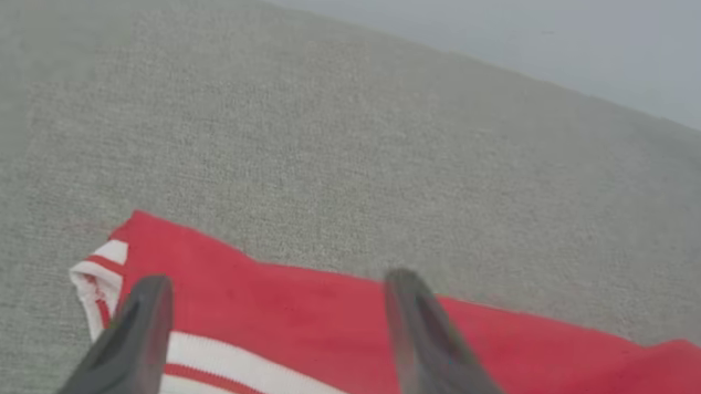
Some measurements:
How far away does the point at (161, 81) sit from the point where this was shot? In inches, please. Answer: 11.0 in.
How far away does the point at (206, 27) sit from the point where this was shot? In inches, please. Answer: 13.3 in.
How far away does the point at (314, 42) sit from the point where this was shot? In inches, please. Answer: 14.5 in.
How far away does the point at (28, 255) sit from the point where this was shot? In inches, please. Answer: 7.2 in.
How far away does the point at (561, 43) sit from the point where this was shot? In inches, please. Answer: 26.0 in.
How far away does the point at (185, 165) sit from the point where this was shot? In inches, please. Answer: 9.5 in.
